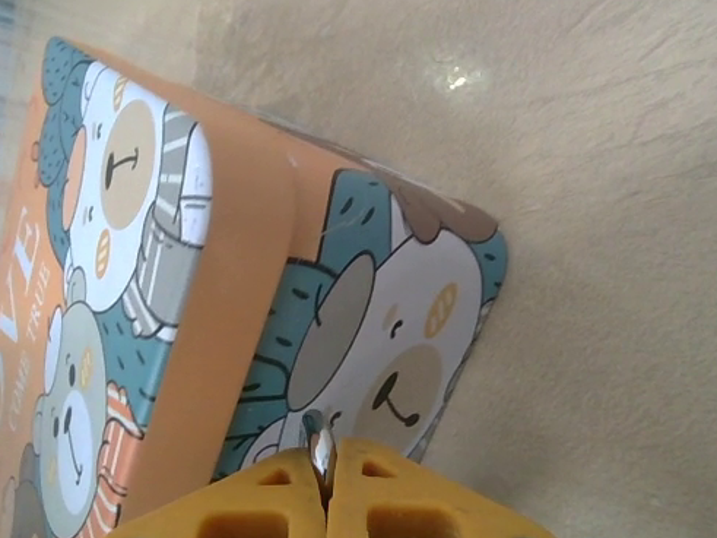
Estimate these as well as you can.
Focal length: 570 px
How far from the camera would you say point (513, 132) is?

124 millimetres

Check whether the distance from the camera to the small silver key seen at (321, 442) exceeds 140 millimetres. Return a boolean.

False

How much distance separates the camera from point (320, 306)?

86 millimetres

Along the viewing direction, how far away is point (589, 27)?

113 millimetres

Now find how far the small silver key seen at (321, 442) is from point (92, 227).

54 millimetres

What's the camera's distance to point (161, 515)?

69 millimetres

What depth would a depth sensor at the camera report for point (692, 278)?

95 millimetres

